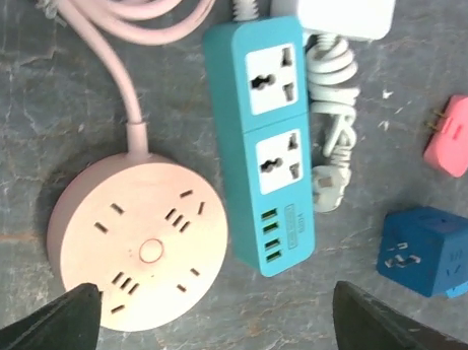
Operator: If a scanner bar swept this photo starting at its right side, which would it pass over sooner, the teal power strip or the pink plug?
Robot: The pink plug
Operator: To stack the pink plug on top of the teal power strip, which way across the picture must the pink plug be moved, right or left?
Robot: Left
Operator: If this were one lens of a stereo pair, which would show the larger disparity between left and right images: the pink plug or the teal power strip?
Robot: The teal power strip
